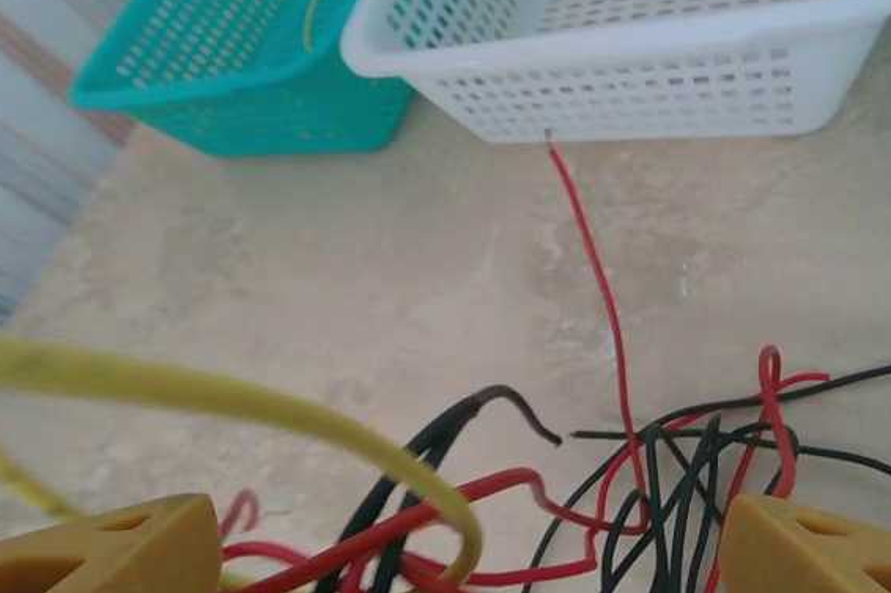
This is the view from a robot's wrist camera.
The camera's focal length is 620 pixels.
I want to touch the white basket at pixel (583, 33). How should I move, in my own frame?
A. right 4 cm / up 6 cm / forward 20 cm
B. right 4 cm / down 6 cm / forward 20 cm
C. left 4 cm / down 6 cm / forward 20 cm
D. left 4 cm / up 6 cm / forward 20 cm
=> A.
